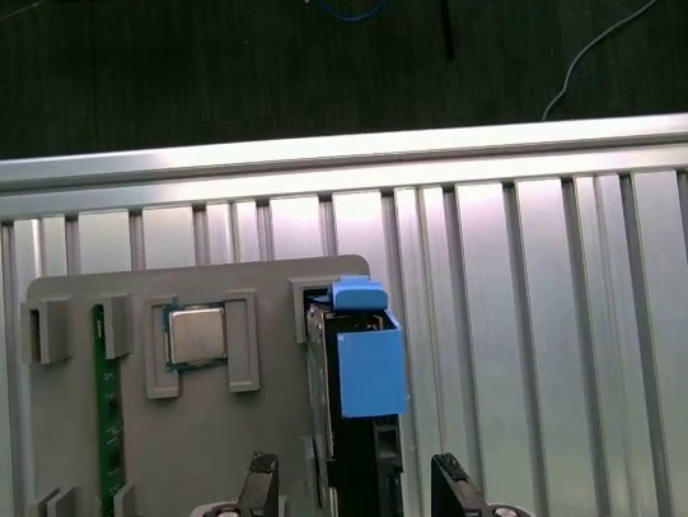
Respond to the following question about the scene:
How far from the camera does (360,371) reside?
155 millimetres

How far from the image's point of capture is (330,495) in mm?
160

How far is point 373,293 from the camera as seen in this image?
15.4cm

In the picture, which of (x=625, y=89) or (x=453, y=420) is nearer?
(x=453, y=420)

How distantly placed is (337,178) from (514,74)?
3.299ft

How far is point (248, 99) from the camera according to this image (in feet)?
3.624

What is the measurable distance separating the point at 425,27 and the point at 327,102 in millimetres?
292

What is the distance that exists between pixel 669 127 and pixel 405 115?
32.70 inches

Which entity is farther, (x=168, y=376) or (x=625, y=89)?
(x=625, y=89)

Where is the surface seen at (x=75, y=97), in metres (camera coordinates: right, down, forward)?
(-0.591, -0.354, 1.074)

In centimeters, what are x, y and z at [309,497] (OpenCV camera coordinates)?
(-2.0, 14.1, 29.5)

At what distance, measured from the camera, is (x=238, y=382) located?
0.950 ft

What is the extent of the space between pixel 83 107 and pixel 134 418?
997 mm

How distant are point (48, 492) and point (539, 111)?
1173 mm

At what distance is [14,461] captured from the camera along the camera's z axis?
28.9 cm

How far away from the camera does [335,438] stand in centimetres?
15.8

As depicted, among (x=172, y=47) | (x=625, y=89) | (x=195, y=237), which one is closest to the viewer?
(x=195, y=237)

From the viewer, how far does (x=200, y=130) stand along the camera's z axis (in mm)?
1089

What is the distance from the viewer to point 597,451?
1.062 feet

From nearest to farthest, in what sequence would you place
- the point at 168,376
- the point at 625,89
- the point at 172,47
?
the point at 168,376, the point at 172,47, the point at 625,89

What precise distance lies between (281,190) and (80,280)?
0.132 m

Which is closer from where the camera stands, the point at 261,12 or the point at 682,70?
the point at 261,12

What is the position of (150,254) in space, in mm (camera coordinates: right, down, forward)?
(-119, -3, 304)
